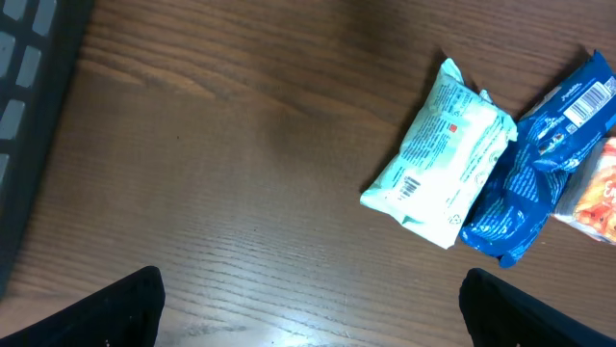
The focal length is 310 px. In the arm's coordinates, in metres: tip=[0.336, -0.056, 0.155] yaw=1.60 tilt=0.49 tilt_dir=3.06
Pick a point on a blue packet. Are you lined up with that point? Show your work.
Blue packet: pixel (565, 124)
Where the gripper would land: (297, 220)
Gap right in the picture ~ 0.206 m
Gap up in the picture ~ 0.078 m
Picture right, in the arm's axes = (cos(yaw), sin(yaw)) = (cos(1.60), sin(1.60)) = (-0.029, 1.000)
Picture up, in the arm's axes = (-sin(yaw), cos(yaw)) = (-1.000, -0.029)
Move = gap right * picture right + gap up * picture up = 0.206 * (-0.029, 1.000) + 0.078 * (-1.000, -0.029) = (-0.084, 0.204) m
New position = tip + move = (0.336, -0.056) + (-0.084, 0.204) = (0.252, 0.148) m
Length of the move = sqrt((-0.084)**2 + 0.204**2) = 0.221 m
Lined up (within 0.02 m)? 0.221 >= 0.02, so no
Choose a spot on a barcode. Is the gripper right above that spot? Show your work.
Barcode: pixel (595, 97)
Where the gripper would land: (297, 220)
Gap right in the picture ~ 0.228 m
Gap up in the picture ~ 0.099 m
Picture right, in the arm's axes = (cos(yaw), sin(yaw)) = (cos(1.60), sin(1.60)) = (-0.029, 1.000)
Picture up, in the arm's axes = (-sin(yaw), cos(yaw)) = (-1.000, -0.029)
Move = gap right * picture right + gap up * picture up = 0.228 * (-0.029, 1.000) + 0.099 * (-1.000, -0.029) = (-0.106, 0.225) m
New position = tip + move = (0.336, -0.056) + (-0.106, 0.225) = (0.230, 0.169) m
Length of the move = sqrt((-0.106)**2 + 0.225**2) = 0.249 m
Lined up (within 0.02 m)? 0.249 >= 0.02, so no
